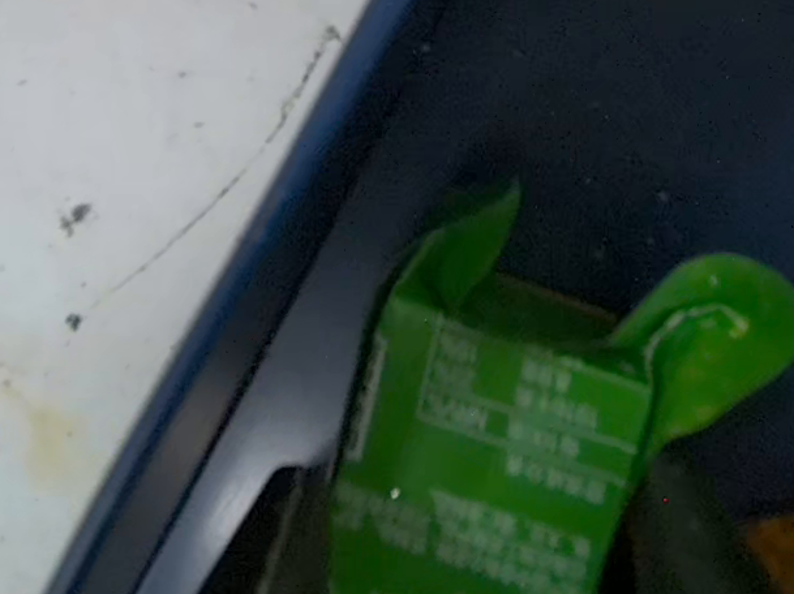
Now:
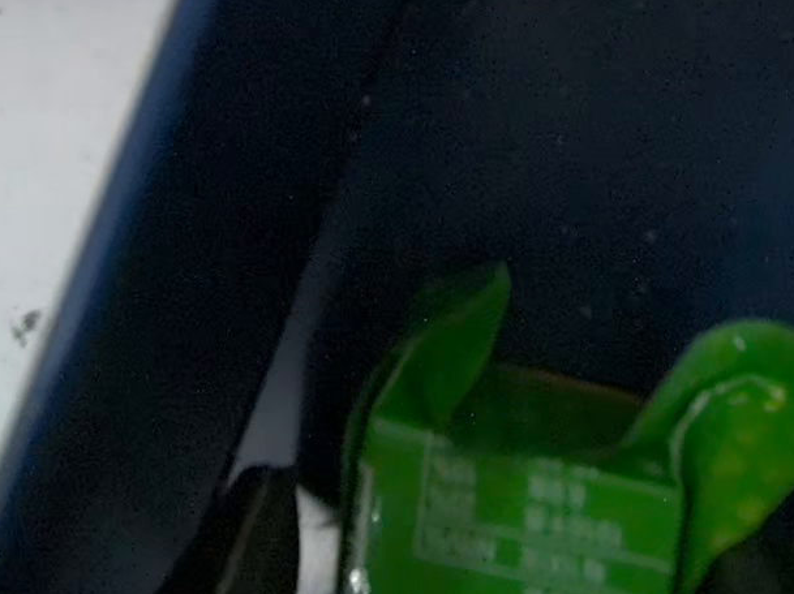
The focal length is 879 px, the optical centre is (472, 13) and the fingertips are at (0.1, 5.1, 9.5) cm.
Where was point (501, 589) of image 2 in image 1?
[487, 453]
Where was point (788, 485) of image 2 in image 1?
[740, 394]
